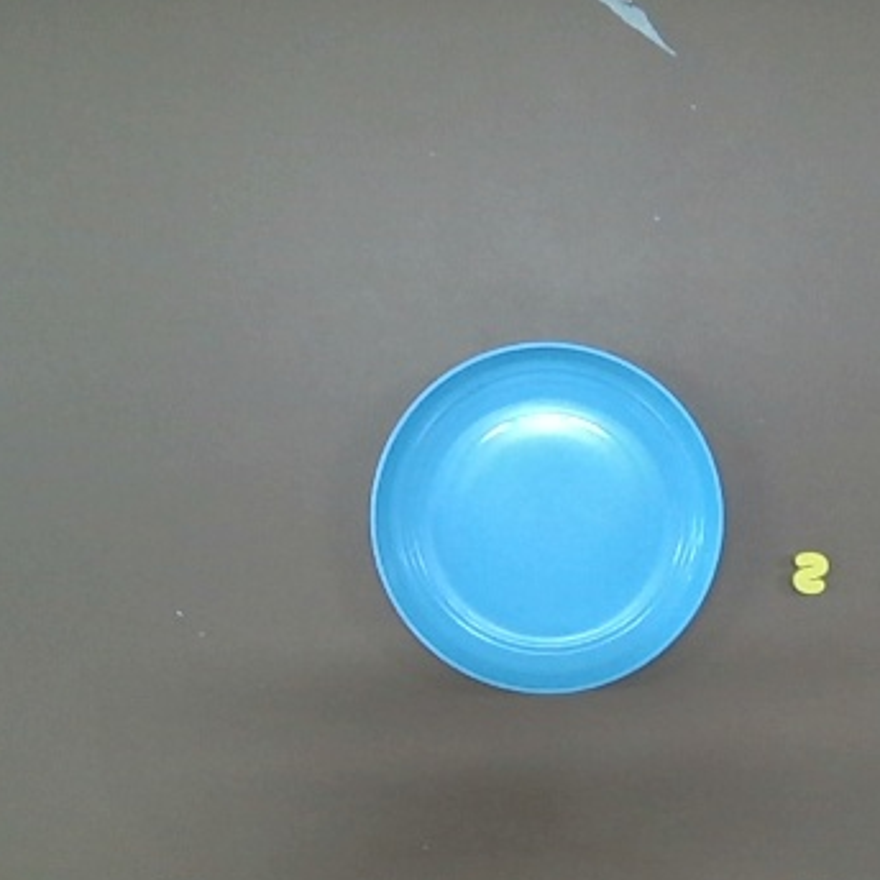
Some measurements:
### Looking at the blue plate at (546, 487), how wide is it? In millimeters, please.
Around 196mm across.

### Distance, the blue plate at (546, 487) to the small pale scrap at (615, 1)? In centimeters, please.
27.7cm

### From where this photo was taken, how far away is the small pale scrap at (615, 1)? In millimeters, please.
Close to 556mm.

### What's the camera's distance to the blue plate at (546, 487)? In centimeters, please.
The blue plate at (546, 487) sits about 57.2cm away.

